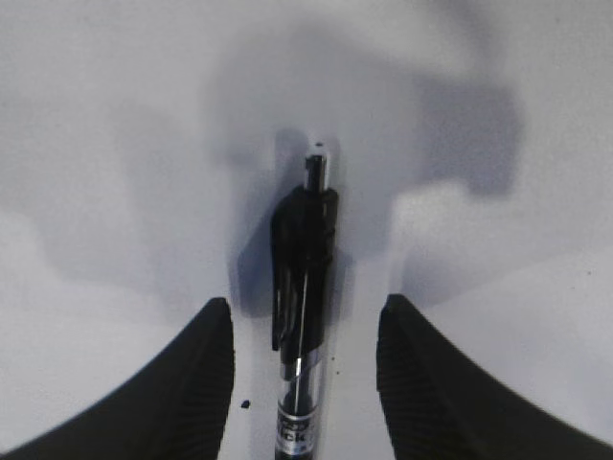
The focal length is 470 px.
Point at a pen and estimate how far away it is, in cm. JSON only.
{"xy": [303, 222], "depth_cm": 10.8}
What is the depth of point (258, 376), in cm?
14.0
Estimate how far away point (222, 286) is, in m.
0.126
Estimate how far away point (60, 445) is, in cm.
6.2
